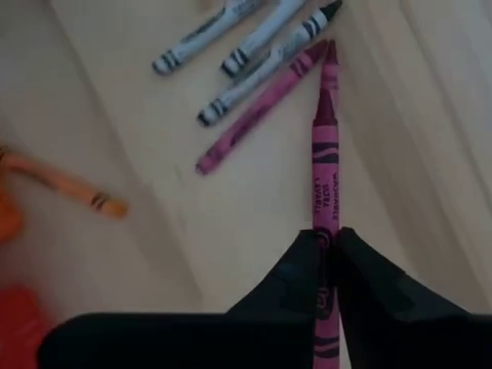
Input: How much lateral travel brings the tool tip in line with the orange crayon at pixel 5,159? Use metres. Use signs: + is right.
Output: -0.164
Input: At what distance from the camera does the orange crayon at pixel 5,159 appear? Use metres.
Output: 0.177
